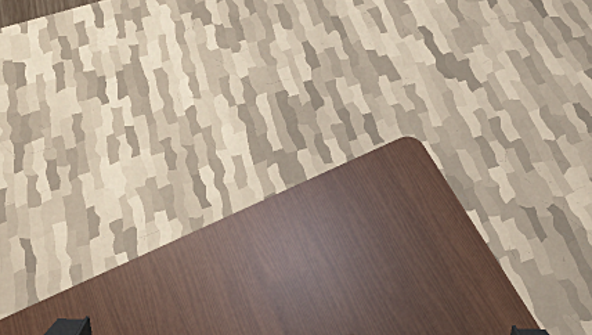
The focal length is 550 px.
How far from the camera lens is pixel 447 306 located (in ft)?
1.559

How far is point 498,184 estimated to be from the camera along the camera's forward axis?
51.6 centimetres

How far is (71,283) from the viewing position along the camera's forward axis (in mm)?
496

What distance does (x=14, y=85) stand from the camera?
1.903 ft

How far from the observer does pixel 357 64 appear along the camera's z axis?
573mm

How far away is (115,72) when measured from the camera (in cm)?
58.1

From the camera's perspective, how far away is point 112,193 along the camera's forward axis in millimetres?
528

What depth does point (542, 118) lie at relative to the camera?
541 mm

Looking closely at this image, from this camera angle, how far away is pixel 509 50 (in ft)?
1.876
